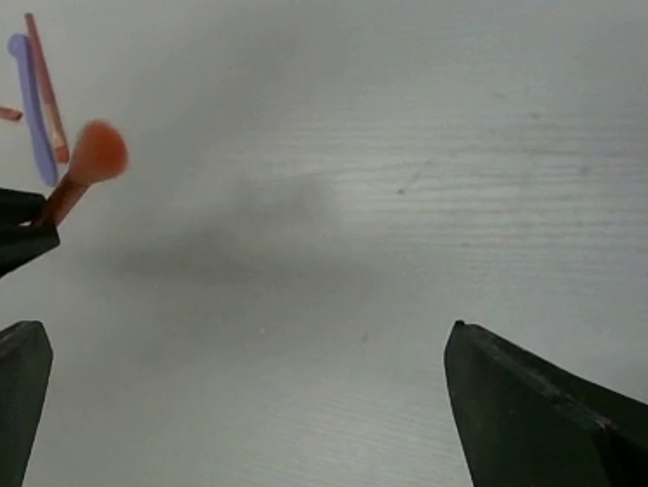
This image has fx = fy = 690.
**If I'm looking through this camera, how far away is the spot at (333, 35)?
A) 32.7 cm
B) 64.7 cm
C) 16.5 cm
D) 8.3 cm**
A

**How far is the brush at (97, 153) from where the picture was taken?
A) 15.2 cm
B) 8.7 cm
C) 46.2 cm
D) 26.5 cm**
D

**What distance separates the spot at (205, 383) from the camera?
A) 35.1 cm
B) 363.7 cm
C) 76.5 cm
D) 166.8 cm**
A

**how far between the spot at (619, 125) and the brush at (97, 153)
A) 2.0 cm
B) 20.3 cm
C) 4.4 cm
D) 9.4 cm**
B

**Which one is less deep in the scene, the spot at (551, 387) or the spot at (603, 172)?
A) the spot at (551, 387)
B) the spot at (603, 172)**
A

